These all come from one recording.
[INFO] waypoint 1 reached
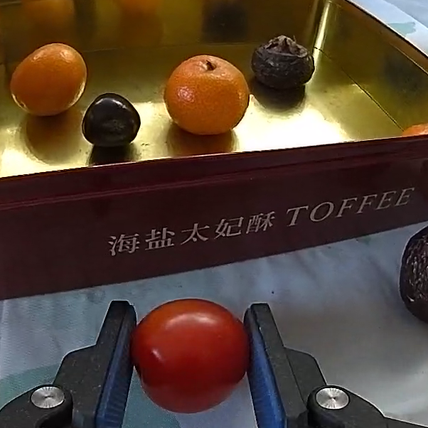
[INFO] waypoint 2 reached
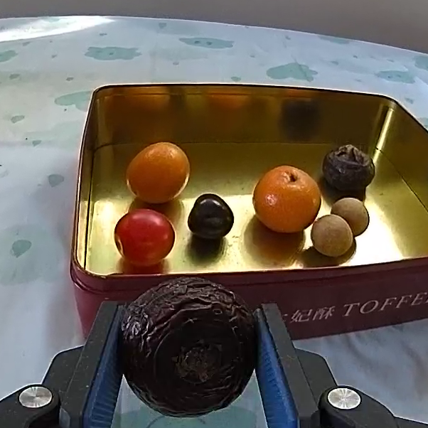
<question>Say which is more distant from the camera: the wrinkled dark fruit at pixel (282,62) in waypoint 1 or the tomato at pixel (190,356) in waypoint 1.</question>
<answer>Seen from the camera, of the wrinkled dark fruit at pixel (282,62) in waypoint 1 and the tomato at pixel (190,356) in waypoint 1 the further one is the wrinkled dark fruit.</answer>
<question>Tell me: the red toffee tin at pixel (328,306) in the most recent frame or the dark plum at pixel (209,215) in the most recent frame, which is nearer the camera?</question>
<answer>Depth-wise, of the red toffee tin at pixel (328,306) in the most recent frame and the dark plum at pixel (209,215) in the most recent frame, the nearer is the red toffee tin.</answer>
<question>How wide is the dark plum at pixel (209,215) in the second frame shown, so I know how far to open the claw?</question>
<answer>The real-world width of the dark plum at pixel (209,215) in the second frame shown is close to 0.025 m.</answer>
